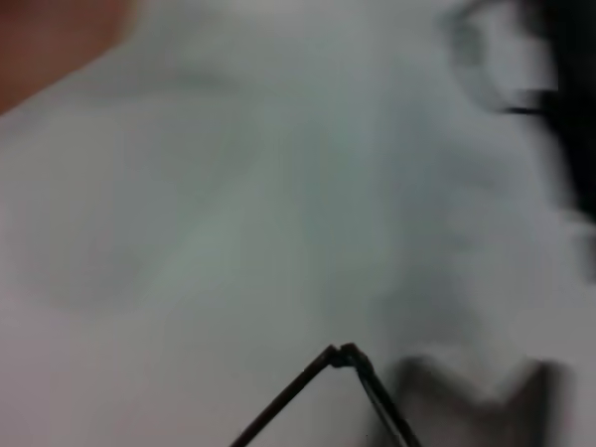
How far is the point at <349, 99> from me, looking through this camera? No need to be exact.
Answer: 46 centimetres
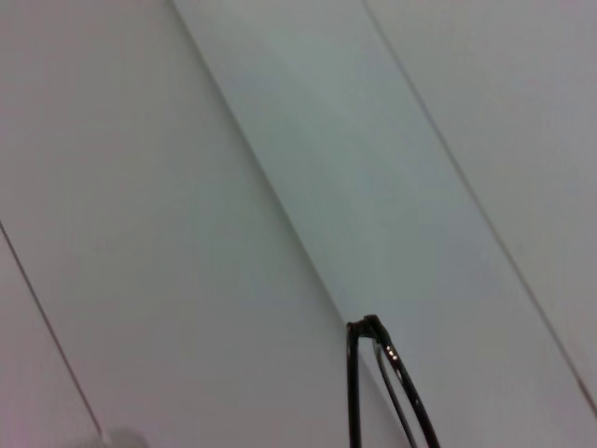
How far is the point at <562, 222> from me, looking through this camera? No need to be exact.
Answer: 51 centimetres
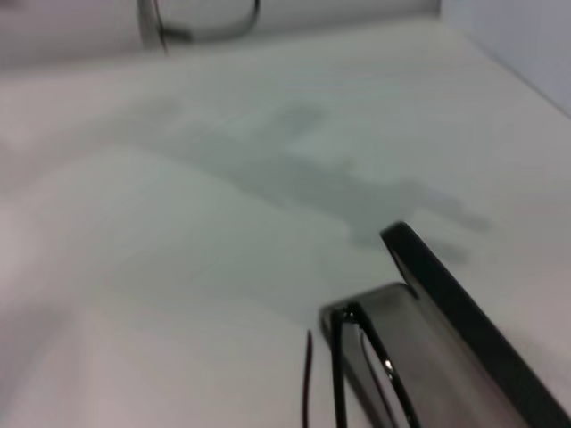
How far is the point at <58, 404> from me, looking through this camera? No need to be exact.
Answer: 30 centimetres
